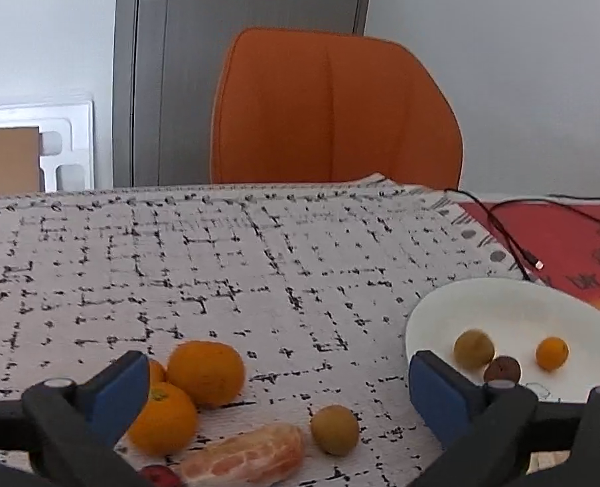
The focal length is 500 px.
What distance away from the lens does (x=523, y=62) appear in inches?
40.52

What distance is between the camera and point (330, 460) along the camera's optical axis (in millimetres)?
246

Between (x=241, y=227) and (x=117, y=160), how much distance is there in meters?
1.354

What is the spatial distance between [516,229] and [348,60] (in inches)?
17.58

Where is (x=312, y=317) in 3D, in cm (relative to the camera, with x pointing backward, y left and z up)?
(-35.2, -0.9, -5.3)

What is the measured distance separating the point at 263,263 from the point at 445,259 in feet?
0.573

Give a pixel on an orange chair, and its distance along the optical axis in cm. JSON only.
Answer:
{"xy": [334, 111], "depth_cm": 83.5}

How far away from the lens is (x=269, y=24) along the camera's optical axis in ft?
5.227

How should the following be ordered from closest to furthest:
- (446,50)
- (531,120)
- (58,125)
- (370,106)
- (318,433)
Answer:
(318,433)
(370,106)
(531,120)
(446,50)
(58,125)

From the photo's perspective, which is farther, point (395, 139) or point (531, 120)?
point (531, 120)

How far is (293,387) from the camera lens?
11.46 inches

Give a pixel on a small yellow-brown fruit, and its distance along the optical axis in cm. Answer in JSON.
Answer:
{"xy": [335, 429], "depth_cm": 24.5}

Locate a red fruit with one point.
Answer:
(162, 480)

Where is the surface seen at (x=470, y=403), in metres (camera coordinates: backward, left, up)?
(-0.103, -0.039, -0.036)

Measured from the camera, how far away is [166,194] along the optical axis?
498mm

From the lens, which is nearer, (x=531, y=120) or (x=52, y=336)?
(x=52, y=336)

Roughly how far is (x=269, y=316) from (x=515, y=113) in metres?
0.980

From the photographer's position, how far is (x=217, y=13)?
151.3cm

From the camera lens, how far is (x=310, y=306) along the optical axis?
362 millimetres

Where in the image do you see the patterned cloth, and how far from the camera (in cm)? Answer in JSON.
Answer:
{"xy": [88, 277], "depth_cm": 35.0}

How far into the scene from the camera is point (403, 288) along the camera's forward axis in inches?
15.93
